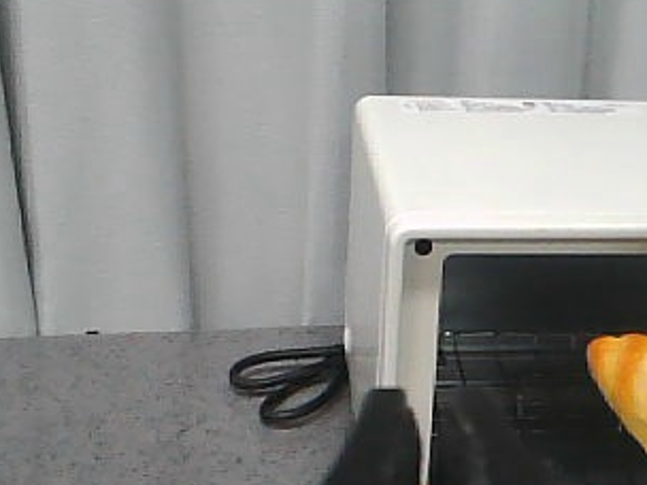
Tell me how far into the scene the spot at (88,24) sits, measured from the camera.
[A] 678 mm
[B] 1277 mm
[A]
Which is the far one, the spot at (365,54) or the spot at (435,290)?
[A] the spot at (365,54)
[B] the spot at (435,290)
[A]
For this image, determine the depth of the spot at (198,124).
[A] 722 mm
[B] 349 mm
[A]
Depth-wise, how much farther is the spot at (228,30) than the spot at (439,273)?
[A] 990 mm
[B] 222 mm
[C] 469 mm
[B]
